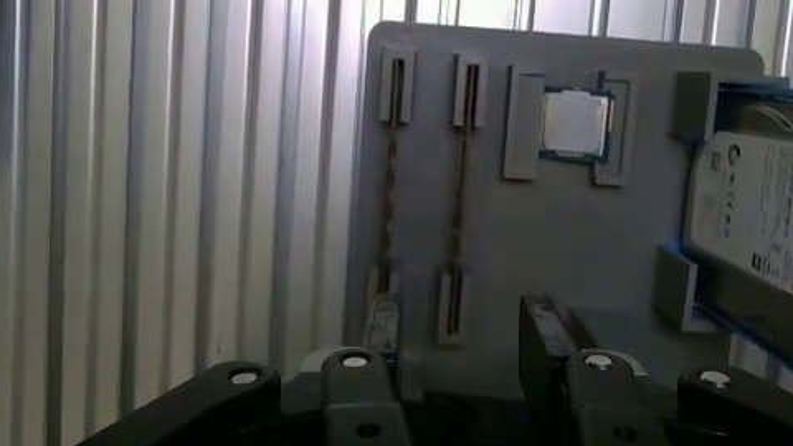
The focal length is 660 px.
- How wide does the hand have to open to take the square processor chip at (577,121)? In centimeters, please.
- Roughly 3.3 cm.
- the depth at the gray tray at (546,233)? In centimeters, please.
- Roughly 34.3 cm.
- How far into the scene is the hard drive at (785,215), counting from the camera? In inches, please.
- Roughly 10.2 in.
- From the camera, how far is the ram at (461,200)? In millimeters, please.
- Roughly 337 mm.
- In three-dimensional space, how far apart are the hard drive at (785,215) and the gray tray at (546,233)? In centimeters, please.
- Roughly 11.7 cm.
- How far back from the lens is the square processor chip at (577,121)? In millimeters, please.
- Roughly 330 mm.
